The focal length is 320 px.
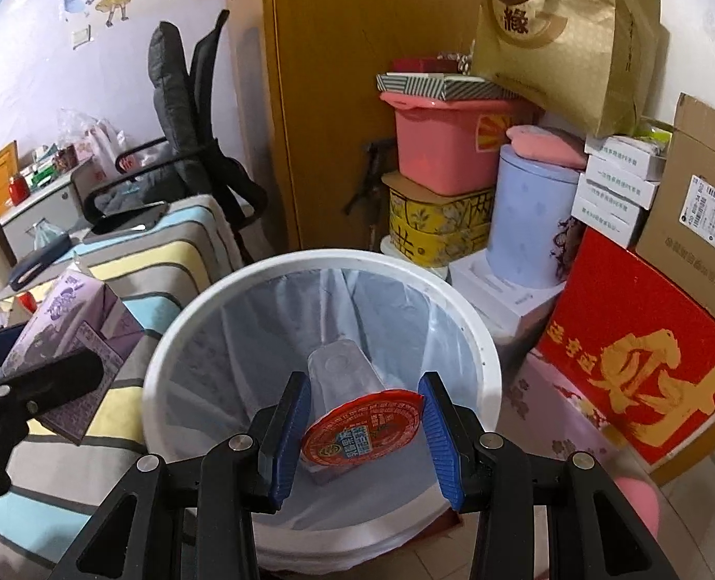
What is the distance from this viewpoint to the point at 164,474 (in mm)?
59

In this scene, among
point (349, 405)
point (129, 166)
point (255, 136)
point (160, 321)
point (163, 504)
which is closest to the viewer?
point (163, 504)

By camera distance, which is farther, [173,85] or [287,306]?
[173,85]

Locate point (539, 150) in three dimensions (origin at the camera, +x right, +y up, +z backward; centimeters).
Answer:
(31.0, 24.4, -44.7)

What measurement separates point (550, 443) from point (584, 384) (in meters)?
0.186

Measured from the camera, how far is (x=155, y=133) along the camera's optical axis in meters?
0.988

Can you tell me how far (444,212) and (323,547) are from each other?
613 millimetres

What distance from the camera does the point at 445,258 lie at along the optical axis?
70.1 cm

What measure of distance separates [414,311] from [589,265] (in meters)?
0.379

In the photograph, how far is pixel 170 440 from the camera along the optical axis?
0.156 metres

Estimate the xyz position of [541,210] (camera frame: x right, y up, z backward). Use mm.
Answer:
(318, 141, -476)

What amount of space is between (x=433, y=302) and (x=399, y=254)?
530 mm

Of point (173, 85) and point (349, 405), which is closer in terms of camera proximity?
point (349, 405)

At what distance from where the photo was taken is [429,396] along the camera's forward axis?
10.0cm

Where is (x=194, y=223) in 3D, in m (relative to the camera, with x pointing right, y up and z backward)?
(-0.213, 0.089, -0.375)

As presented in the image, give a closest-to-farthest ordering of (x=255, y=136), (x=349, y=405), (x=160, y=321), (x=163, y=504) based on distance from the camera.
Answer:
(x=163, y=504)
(x=349, y=405)
(x=160, y=321)
(x=255, y=136)

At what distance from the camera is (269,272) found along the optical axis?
277 millimetres

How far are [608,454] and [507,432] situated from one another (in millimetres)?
260

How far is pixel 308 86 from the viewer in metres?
0.542

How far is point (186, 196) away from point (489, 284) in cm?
63.9

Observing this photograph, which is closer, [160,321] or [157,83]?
[160,321]

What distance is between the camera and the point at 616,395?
1.392ft

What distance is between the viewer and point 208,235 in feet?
1.283
